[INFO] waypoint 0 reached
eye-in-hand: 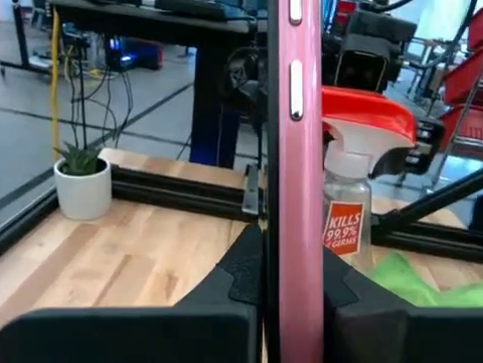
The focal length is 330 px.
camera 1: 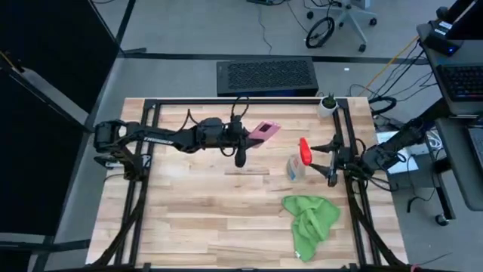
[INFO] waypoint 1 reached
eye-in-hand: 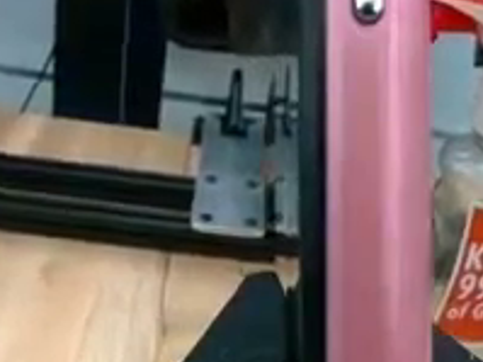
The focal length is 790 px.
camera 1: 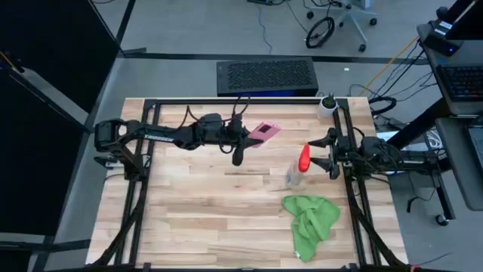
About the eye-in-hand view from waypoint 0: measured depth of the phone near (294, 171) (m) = 0.06
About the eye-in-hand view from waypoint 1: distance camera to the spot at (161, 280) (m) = 0.51
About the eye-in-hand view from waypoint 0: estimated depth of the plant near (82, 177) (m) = 0.46
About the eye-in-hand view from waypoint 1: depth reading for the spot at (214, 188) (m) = 0.58
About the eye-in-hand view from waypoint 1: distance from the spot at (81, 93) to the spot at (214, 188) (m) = 0.34
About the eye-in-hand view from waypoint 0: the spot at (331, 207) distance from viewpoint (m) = 0.24
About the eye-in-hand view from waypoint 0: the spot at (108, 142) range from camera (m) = 2.54
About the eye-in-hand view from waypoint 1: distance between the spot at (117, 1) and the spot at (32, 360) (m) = 0.47
